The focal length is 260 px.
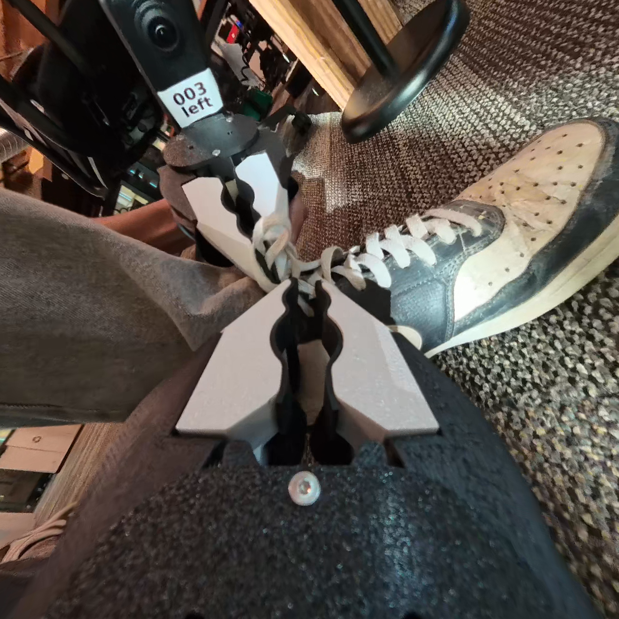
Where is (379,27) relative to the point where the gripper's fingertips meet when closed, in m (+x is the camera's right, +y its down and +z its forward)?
(0.144, -0.565, 0.382)

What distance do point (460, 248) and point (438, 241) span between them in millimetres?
11

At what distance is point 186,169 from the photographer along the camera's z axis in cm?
18.2

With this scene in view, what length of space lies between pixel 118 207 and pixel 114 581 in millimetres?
2915

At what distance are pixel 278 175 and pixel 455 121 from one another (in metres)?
0.274

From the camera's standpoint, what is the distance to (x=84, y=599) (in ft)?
0.124

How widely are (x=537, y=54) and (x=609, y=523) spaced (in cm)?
38.1

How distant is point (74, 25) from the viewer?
54.9 cm

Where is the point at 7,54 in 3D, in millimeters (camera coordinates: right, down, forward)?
(-3781, -3200, 3253)

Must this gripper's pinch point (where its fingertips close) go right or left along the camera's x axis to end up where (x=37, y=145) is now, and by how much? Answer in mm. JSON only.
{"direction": "left", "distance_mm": 874}

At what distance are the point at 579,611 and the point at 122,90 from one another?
1.025 m

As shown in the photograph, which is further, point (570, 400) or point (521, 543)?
point (570, 400)

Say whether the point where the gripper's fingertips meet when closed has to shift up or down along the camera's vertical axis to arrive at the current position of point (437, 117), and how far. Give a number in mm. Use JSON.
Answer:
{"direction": "up", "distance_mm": 234}

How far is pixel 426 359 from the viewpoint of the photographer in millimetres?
84

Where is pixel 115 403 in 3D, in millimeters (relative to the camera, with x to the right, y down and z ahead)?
(-127, 62, 170)

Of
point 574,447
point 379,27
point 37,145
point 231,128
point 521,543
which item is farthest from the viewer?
point 37,145

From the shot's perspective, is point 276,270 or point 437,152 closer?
point 276,270

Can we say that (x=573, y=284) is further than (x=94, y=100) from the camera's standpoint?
No

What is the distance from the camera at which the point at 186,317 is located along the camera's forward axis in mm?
133

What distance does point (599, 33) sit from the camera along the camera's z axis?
0.698 feet

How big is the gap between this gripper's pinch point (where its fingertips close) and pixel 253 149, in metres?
0.111

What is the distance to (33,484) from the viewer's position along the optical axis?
369.7cm

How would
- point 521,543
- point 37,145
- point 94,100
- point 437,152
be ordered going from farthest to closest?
point 37,145
point 94,100
point 437,152
point 521,543

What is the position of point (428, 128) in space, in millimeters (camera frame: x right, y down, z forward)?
(158, -240, 343)

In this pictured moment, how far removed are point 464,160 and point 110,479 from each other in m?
0.349

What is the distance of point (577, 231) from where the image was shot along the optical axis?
0.131 m

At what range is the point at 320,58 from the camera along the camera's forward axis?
1.889ft
